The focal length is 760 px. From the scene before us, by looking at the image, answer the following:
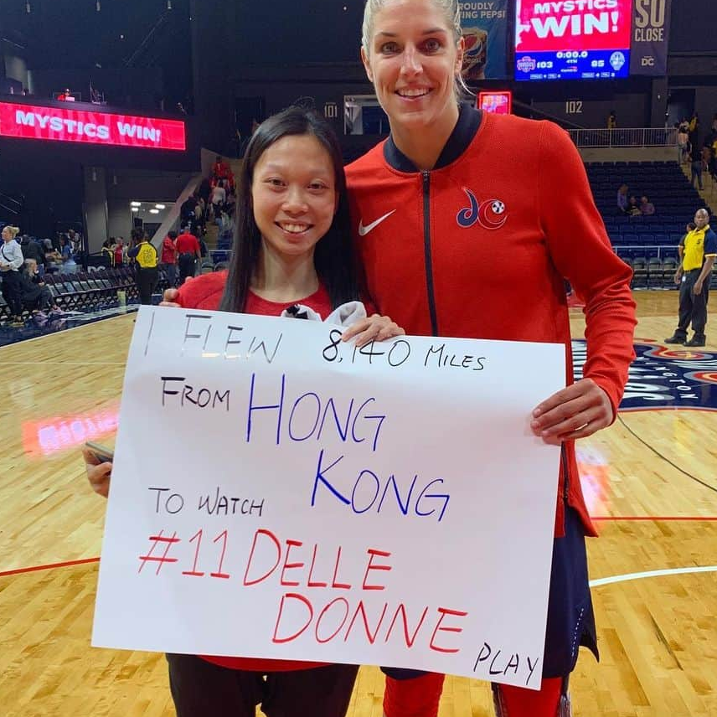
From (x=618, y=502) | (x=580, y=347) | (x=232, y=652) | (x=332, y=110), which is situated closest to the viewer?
(x=232, y=652)

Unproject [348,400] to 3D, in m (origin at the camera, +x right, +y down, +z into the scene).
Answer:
(-0.02, 0.06, 1.17)

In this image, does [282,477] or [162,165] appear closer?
[282,477]

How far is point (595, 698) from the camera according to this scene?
2.03 meters

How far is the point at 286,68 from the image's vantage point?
20337 millimetres

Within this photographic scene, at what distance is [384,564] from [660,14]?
786 inches

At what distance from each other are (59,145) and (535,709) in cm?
1637

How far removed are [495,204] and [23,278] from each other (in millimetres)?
10295

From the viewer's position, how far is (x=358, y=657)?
113 cm

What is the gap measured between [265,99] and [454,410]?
20.8m

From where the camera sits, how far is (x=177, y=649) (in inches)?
44.8

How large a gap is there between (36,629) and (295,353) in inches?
69.4

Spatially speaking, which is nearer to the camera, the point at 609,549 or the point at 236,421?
the point at 236,421

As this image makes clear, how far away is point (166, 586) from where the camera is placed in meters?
1.16

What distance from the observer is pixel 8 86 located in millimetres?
16213

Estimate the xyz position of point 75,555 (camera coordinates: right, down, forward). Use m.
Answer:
(-1.10, 0.77, 2.97)

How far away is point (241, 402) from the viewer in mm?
1177

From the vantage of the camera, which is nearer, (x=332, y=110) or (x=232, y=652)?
(x=232, y=652)

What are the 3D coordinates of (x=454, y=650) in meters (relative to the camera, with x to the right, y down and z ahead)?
(0.14, 0.43, 1.14)

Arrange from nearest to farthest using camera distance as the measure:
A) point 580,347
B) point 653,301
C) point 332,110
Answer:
point 580,347, point 653,301, point 332,110

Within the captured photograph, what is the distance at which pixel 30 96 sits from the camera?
14989mm

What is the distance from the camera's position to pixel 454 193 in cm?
125

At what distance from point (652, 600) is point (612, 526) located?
25.5 inches
